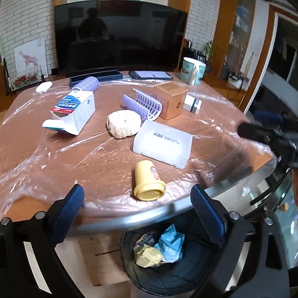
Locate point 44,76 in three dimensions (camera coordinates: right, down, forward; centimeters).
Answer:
(-114.6, -83.0, 110.4)

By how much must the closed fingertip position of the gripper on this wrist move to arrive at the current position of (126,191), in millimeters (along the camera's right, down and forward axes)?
(-15, 16, 36)

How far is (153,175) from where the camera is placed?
0.152m

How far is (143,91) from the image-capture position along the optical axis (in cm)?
34.8

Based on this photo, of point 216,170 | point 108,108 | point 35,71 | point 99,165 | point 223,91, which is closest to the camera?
point 99,165

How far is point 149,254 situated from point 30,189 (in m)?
0.326

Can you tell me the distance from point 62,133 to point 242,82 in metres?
2.395

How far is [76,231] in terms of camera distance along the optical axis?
106 mm

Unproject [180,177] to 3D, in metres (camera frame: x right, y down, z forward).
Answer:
(0.045, 0.039, 0.191)

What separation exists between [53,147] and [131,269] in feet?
0.981

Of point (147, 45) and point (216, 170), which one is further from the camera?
point (147, 45)

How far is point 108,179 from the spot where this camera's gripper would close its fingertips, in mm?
57

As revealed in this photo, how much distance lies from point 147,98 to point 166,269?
0.469m

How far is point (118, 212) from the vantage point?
0.478 ft

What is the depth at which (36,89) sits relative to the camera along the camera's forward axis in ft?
0.940

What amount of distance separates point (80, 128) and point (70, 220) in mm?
176

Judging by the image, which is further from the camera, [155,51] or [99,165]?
[155,51]

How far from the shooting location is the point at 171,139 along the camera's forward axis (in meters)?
0.202

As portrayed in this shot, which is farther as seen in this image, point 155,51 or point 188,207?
point 155,51

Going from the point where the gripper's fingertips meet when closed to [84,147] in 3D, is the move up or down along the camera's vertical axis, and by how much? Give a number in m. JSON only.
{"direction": "up", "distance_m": 0.038}

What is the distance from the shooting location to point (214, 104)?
1.212 feet

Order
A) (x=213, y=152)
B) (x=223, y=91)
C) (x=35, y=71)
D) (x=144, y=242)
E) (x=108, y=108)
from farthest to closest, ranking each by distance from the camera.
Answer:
(x=223, y=91)
(x=35, y=71)
(x=144, y=242)
(x=108, y=108)
(x=213, y=152)

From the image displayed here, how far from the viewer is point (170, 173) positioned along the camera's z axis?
0.193m

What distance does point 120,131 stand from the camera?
208 mm

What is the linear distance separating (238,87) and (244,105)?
1.486ft

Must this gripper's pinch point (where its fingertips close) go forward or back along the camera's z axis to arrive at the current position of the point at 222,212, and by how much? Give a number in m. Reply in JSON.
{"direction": "back", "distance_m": 0.058}

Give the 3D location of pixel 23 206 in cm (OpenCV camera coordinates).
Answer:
(-16.1, 7.6, 11.6)
